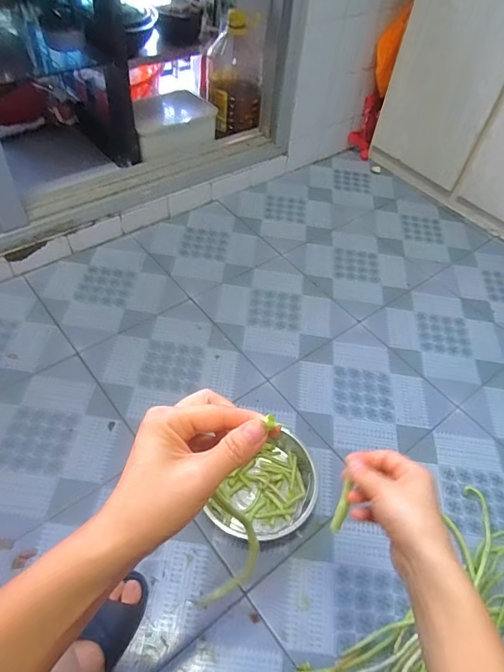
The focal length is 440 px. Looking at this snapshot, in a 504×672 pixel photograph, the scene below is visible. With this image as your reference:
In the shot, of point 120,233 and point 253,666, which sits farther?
point 120,233

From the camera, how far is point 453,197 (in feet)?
4.456

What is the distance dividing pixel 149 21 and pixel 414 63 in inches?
29.92

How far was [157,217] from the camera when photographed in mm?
1210

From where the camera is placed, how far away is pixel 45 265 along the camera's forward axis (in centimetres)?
108.0

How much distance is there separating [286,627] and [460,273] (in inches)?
38.44

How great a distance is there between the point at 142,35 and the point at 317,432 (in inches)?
48.89

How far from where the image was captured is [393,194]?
1405 millimetres

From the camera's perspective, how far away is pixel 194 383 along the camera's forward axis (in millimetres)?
928

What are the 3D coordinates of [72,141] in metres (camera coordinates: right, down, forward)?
(-0.538, -0.578, 1.350)

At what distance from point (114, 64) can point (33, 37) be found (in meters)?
0.335

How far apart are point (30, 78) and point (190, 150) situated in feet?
1.505

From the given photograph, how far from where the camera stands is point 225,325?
3.358ft

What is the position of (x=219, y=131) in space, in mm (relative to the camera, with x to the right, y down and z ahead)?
(-95, -592, 1323)

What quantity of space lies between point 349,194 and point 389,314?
0.490m

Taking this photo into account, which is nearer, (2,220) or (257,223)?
(2,220)

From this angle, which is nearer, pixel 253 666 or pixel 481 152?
pixel 253 666

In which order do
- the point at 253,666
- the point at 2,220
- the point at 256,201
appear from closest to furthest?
the point at 253,666 < the point at 2,220 < the point at 256,201

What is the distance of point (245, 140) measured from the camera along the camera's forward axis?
1336 millimetres

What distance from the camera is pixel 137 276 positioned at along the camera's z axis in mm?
1088

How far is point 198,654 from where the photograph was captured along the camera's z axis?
628 millimetres

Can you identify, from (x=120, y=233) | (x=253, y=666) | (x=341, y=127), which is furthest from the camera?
(x=341, y=127)

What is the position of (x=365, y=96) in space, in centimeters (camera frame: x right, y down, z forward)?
(35.1, -74.0, 142.1)
